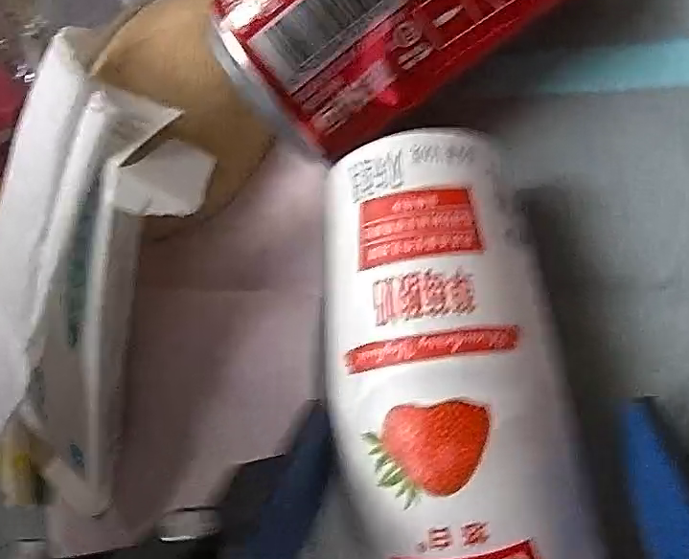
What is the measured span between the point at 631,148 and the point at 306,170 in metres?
0.096

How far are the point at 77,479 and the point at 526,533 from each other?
0.501 feet

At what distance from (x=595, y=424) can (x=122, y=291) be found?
0.437 feet

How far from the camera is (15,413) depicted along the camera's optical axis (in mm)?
157

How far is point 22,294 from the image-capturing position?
156 mm

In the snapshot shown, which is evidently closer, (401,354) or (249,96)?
(401,354)

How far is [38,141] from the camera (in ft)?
0.512

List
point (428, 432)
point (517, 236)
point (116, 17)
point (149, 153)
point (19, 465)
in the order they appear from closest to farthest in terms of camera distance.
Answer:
point (428, 432), point (517, 236), point (149, 153), point (19, 465), point (116, 17)

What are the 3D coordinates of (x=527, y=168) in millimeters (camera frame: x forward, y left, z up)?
(147, -47, 29)

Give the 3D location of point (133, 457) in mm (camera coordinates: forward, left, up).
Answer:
(194, 77, -61)

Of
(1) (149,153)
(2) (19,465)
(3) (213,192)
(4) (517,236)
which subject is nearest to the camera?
(4) (517,236)

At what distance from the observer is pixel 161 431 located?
188mm

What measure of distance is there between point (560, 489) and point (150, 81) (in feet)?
0.539

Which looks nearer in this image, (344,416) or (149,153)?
(344,416)

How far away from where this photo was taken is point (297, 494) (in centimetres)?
9.7

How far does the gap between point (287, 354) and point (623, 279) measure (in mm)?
94

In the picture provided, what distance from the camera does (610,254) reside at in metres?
0.132

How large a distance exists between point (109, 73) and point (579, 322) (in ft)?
0.555

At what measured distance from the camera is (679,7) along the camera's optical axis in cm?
13.3

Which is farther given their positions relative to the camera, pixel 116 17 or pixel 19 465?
pixel 116 17

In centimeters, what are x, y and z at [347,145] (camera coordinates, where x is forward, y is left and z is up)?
(13.6, 0.0, 3.1)

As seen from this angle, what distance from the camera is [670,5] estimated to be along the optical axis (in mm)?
135

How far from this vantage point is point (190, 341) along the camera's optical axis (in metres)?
0.188
